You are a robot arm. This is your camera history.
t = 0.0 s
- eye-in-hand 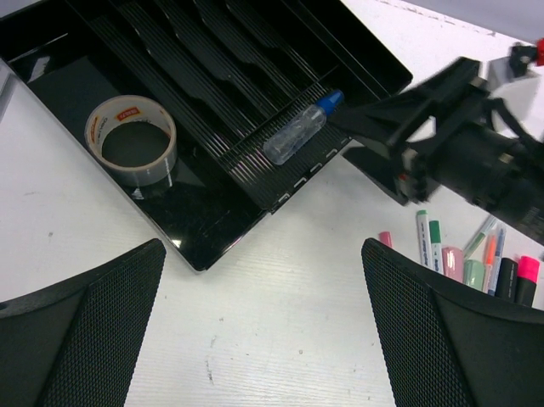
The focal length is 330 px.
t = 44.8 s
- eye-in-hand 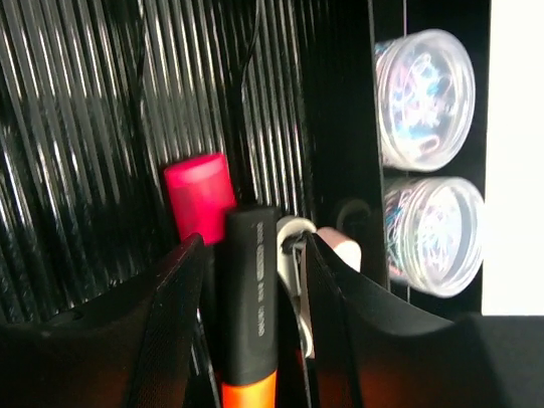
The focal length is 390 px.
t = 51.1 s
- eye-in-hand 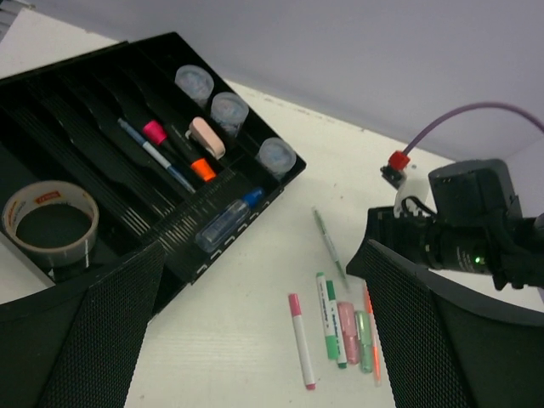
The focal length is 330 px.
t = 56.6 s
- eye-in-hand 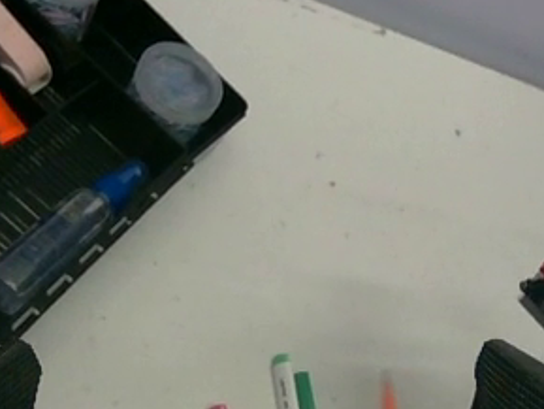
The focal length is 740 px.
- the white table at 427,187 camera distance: 0.662 m.
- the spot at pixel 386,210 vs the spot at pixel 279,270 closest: The spot at pixel 279,270.
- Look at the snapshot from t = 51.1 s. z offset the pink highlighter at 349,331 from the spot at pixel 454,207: 0.141 m.
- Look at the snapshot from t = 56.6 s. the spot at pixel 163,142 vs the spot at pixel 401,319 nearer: The spot at pixel 163,142.
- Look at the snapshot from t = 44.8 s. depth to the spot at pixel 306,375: 0.183 m.
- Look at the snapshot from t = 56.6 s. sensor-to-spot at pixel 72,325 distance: 0.432 m.
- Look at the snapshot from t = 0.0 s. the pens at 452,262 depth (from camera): 0.415 m.
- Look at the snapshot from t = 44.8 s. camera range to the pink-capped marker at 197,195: 0.153 m.
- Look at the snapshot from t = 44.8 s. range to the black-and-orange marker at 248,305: 0.160 m.
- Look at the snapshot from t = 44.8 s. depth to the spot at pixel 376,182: 0.167 m.
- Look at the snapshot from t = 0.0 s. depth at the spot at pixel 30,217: 0.329 m.
